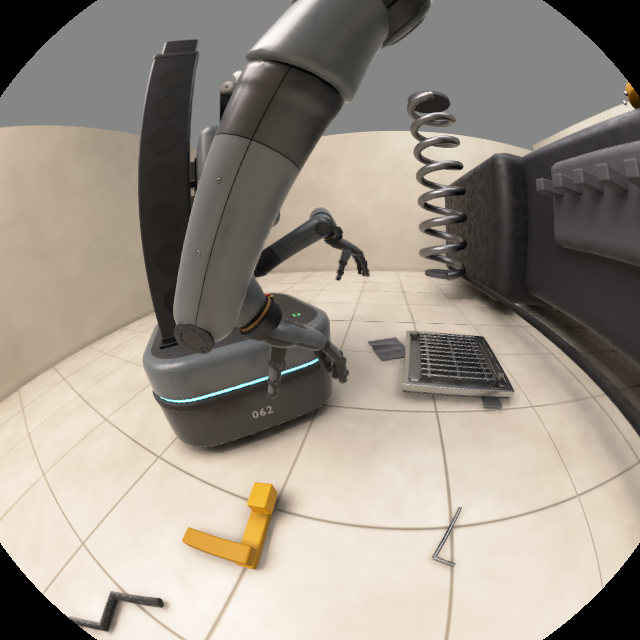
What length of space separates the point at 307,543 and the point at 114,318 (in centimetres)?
185.6

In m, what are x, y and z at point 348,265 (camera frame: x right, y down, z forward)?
(0.336, -0.643, 2.709)

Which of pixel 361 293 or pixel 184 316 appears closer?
pixel 184 316

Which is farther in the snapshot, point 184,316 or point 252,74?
point 184,316

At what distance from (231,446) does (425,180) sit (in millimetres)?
1735

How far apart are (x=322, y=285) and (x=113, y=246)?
1.78 meters

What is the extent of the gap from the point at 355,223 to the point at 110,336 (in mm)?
2604

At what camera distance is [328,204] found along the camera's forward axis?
250.3 cm

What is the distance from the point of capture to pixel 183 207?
1.224 ft

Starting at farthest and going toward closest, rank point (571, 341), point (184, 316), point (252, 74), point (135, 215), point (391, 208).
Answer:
1. point (391, 208)
2. point (135, 215)
3. point (571, 341)
4. point (184, 316)
5. point (252, 74)

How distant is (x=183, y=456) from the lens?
0.43m

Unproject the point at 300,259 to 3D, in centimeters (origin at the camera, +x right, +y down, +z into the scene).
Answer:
(-24.1, -74.7, 283.1)

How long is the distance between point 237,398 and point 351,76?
491 millimetres

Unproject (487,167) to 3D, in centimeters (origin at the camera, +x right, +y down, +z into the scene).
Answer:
(91.4, -83.3, 85.9)

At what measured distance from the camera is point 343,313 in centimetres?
130.7

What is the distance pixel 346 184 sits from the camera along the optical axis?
7.759 ft

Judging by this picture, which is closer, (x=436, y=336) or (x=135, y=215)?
(x=436, y=336)

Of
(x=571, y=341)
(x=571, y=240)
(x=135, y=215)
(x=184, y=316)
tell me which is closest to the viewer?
(x=184, y=316)

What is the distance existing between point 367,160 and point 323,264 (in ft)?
4.49

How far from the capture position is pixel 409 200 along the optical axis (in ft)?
7.40

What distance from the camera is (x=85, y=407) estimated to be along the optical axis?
0.52 metres

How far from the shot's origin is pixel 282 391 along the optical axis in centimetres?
48.2

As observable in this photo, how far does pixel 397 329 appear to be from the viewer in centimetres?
104.9
